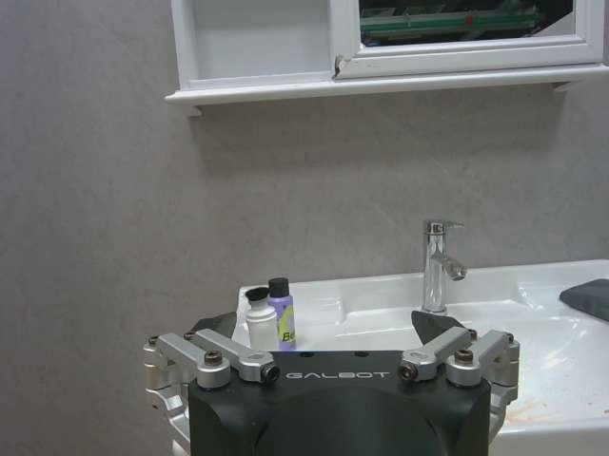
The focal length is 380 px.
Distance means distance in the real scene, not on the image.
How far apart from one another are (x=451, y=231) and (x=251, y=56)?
0.549m

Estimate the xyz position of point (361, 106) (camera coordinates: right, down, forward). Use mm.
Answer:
(110, -257, 758)

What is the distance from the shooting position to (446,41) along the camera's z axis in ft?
2.197

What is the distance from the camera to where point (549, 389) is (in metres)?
0.622

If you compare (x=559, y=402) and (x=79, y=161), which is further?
(x=79, y=161)

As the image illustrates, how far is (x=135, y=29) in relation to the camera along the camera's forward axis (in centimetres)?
72.7

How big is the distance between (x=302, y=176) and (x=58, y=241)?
1.740ft

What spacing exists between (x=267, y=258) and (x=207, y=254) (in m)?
0.127

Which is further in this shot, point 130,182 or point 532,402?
point 130,182

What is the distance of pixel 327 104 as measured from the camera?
0.755m

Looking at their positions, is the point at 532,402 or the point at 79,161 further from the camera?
the point at 79,161

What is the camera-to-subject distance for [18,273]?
2.551 feet

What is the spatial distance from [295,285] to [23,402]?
2.161 ft

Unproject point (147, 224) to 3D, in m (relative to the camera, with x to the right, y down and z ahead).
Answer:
(-0.333, -0.017, 0.776)

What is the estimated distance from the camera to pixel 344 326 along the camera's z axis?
0.727m

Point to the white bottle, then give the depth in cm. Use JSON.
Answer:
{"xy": [260, 322], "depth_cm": 45.3}

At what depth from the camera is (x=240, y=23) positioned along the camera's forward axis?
728 mm

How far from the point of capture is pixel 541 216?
79.9cm
